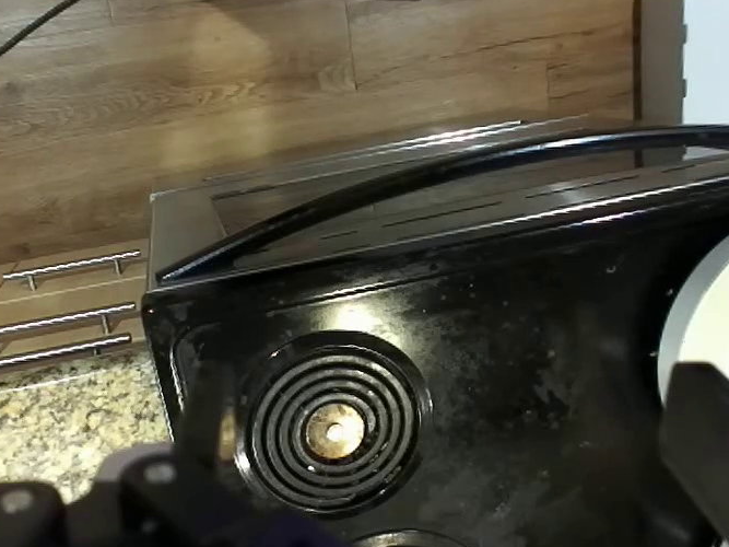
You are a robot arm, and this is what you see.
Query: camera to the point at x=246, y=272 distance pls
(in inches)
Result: 27.5
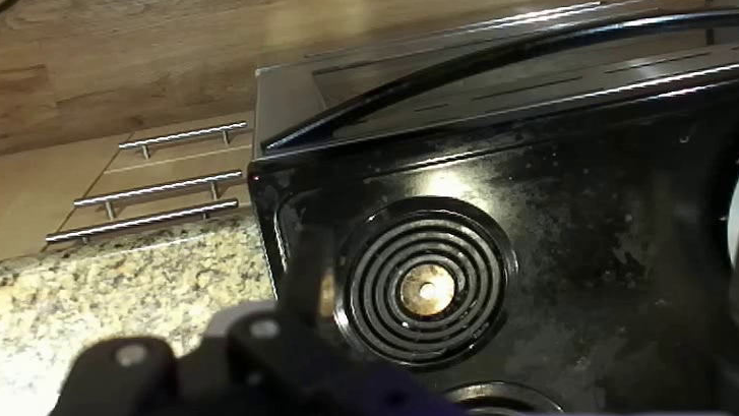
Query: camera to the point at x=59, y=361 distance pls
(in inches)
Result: 29.9
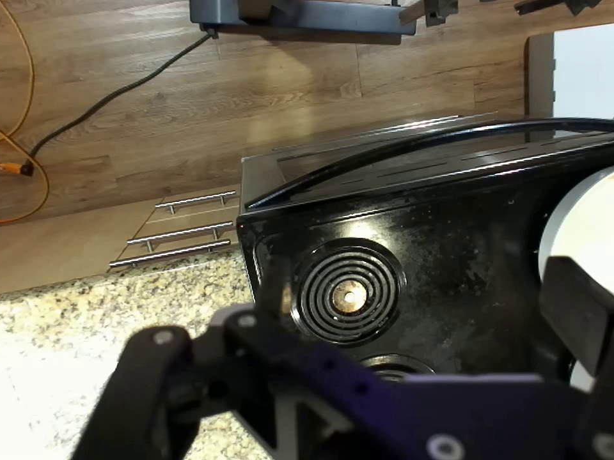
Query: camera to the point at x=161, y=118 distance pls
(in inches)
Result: 56.9
